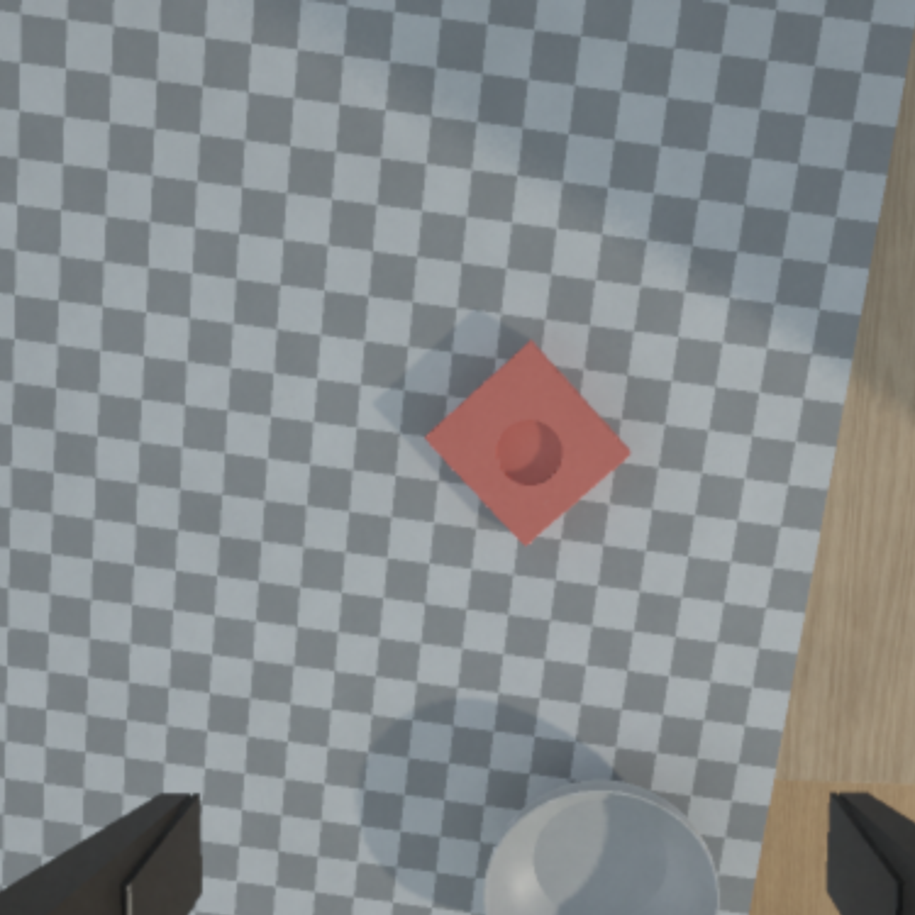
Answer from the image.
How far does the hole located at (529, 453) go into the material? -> approx. 6 mm
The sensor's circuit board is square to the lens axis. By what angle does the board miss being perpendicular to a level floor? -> approx. 77°
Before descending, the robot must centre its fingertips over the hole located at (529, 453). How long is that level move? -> approx. 16 mm
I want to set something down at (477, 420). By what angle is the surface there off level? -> approx. 0°
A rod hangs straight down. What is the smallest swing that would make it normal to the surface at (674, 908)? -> approx. 39°
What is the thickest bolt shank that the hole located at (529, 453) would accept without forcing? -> approx. 30 mm
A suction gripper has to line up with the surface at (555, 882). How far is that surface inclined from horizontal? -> approx. 1°
